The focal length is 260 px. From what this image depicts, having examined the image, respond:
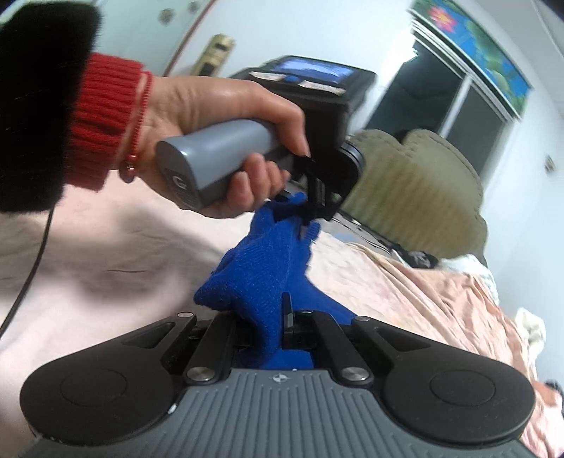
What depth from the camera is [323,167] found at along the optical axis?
0.240 meters

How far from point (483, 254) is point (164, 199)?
7.348ft

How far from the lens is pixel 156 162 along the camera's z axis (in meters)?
0.148

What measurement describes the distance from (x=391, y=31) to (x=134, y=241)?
72.59 inches

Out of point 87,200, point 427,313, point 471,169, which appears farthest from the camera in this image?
point 471,169

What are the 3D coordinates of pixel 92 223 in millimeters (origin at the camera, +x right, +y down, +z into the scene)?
(-214, -14, 243)

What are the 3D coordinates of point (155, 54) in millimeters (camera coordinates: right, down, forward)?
(-645, -940, 1003)

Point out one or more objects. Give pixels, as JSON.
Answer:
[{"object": "window", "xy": [451, 102]}, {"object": "blue garment", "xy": [261, 268]}]

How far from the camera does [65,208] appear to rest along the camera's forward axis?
8.95 inches

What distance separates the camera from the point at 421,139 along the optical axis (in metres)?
1.381

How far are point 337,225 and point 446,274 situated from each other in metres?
0.513

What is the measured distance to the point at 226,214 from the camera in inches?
7.40

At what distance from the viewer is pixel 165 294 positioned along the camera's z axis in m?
0.230

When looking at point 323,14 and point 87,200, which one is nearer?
point 87,200

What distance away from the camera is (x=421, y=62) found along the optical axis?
4.231ft

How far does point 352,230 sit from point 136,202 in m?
1.066

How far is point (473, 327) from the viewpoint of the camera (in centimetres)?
55.4

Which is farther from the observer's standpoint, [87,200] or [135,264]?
[87,200]
